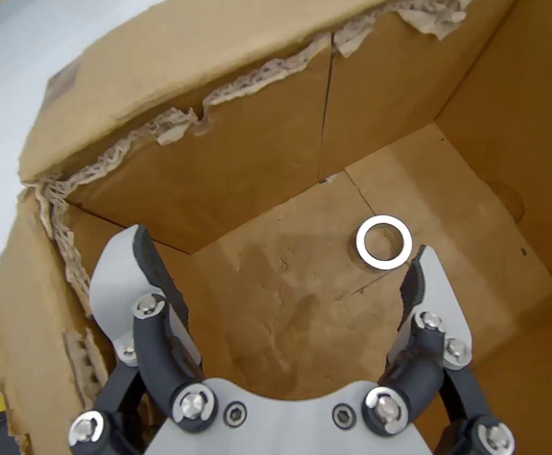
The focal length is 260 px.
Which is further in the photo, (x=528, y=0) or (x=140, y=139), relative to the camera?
(x=528, y=0)

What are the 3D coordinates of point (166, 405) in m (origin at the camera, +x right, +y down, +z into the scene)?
(-0.027, 0.043, 0.061)

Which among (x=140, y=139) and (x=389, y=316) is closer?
(x=140, y=139)

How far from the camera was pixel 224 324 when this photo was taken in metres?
0.229

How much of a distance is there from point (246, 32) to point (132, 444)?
0.516 feet

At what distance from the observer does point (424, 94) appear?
21.0 cm

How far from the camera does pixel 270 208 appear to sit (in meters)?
0.259

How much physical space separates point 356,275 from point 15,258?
0.748 ft

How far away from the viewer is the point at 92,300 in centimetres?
8.6

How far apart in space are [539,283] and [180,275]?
0.324 m

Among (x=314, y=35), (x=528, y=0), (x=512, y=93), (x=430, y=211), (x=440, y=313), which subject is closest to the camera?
(x=440, y=313)

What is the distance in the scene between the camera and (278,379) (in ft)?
0.697

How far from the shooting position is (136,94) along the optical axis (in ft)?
0.366

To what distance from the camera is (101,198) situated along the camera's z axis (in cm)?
13.4

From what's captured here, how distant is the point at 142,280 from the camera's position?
0.087m

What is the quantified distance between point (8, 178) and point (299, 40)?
5.209 ft

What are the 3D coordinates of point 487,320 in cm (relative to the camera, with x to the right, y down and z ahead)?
(18.9, 8.3, 21.2)

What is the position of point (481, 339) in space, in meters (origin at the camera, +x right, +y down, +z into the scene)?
(0.181, 0.098, 0.208)

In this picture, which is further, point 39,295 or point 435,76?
point 435,76

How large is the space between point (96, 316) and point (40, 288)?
35 mm

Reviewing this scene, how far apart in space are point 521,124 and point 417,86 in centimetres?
9.2

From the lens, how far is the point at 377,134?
0.236 m

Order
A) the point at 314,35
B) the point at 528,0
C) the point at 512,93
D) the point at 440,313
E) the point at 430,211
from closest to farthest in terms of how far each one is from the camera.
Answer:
the point at 440,313 < the point at 314,35 < the point at 528,0 < the point at 512,93 < the point at 430,211
